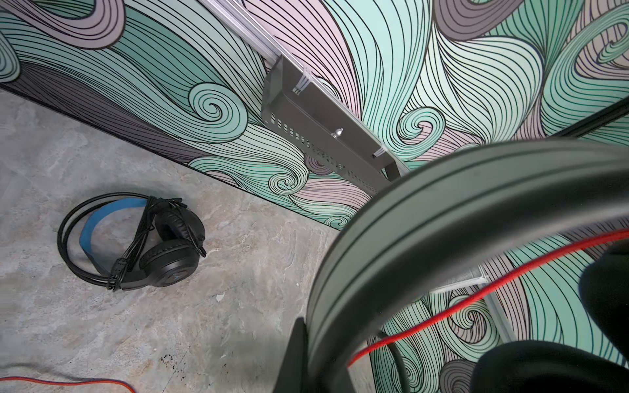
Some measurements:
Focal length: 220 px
**Question:** How much distance separates the camera from the point at 249,216, in mm? Format: JSON
**Answer:** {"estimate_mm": 688}

**Question:** How far off is the point at 327,111 from whoever took this picture, in mm? Format: JSON
**Answer:** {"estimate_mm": 498}

**Question:** Compute the depth of the point at 134,91 in camera coordinates. Use mm. Format: JSON
**Answer:** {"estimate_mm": 473}

**Question:** From this vantage point, how far off is the point at 97,53, in mm? Format: JSON
**Answer:** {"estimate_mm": 415}

**Question:** depth from camera for the point at 526,54
Use mm. Format: JSON
**Answer:** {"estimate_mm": 465}

**Question:** Please tell me the depth of the point at 238,324 as seen from the camera. Use mm. Format: JSON
**Answer:** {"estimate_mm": 527}

